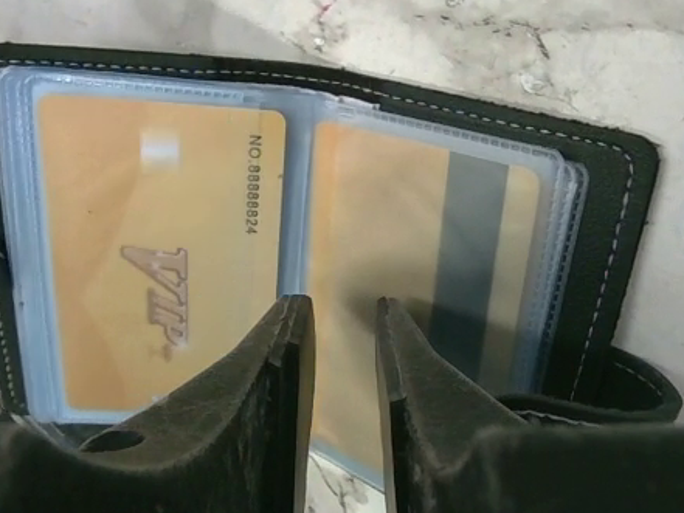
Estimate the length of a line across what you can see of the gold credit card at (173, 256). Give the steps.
Actual size ≈ 5.4 cm
Opposite edges: (52, 252), (278, 260)
Size in the image = √((278 - 52)² + (260 - 252)²) = 226 px
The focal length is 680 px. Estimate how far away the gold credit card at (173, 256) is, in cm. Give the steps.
Distance from the camera = focal length × actual size / size in the image = 680 × 5.4 / 226 = 16.2 cm
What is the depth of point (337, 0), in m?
0.15
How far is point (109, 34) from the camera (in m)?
0.20
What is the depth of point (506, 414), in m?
0.08
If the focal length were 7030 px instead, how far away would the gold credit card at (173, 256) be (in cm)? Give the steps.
Distance from the camera = focal length × actual size / size in the image = 7030 × 5.4 / 226 = 168.0 cm
